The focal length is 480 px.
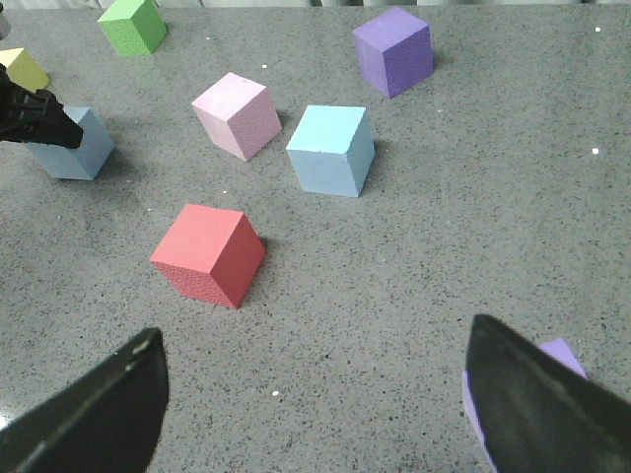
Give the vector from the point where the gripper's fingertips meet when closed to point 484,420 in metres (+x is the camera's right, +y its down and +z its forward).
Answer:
(0.035, 0.011, -0.009)

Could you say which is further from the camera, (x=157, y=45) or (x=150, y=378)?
(x=157, y=45)

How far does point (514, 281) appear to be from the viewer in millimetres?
375

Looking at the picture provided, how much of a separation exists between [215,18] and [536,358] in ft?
2.543

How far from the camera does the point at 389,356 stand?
36.2 cm

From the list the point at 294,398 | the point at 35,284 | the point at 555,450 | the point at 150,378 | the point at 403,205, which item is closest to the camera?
the point at 555,450

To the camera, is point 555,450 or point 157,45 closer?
point 555,450

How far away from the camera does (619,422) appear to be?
0.230 ft

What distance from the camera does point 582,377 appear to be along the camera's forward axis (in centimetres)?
8.3

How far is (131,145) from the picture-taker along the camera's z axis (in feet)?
1.997

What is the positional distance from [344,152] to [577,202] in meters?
0.196

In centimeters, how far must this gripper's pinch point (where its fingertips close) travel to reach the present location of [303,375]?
26.7

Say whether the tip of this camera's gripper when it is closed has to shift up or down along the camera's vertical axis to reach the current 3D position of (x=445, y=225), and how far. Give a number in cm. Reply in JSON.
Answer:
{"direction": "up", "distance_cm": 3.2}

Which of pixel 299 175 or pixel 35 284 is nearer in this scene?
pixel 299 175

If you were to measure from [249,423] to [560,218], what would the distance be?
0.961 ft

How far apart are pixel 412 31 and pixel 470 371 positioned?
18.14 inches

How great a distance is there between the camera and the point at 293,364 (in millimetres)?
378

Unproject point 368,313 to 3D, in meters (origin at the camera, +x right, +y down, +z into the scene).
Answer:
(0.045, 0.071, 0.388)

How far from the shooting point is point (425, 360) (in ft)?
1.163

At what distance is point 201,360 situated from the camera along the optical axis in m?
0.399

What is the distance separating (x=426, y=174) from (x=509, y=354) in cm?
38.1

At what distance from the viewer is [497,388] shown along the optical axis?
9.9 centimetres

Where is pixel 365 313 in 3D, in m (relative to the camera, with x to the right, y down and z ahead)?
(0.042, 0.071, 0.389)

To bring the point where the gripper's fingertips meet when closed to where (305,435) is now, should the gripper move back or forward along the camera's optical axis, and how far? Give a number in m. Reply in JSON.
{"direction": "forward", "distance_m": 0.227}

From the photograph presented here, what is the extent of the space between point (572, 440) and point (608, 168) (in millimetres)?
411

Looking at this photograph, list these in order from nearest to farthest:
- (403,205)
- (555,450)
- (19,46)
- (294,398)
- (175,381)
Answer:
(555,450), (294,398), (175,381), (403,205), (19,46)

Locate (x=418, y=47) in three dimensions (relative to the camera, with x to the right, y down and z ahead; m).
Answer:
(0.112, -0.187, 0.515)
